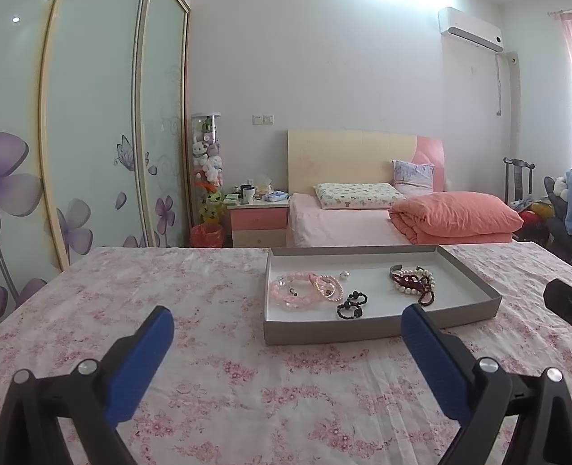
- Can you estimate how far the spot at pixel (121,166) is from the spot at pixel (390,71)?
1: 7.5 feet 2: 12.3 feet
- 1
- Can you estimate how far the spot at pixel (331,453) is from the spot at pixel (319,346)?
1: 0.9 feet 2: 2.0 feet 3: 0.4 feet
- 3
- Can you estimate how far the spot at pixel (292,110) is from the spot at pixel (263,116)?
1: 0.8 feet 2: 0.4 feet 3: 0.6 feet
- 1
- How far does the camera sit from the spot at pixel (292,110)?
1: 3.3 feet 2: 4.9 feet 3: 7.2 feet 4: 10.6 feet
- 3
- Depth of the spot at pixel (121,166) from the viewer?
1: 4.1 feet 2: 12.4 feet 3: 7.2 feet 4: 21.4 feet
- 1
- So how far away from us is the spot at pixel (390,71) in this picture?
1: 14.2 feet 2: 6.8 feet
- 2
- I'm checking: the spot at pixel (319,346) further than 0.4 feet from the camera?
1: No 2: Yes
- 2
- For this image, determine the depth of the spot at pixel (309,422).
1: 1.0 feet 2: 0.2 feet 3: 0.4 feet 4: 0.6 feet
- 4
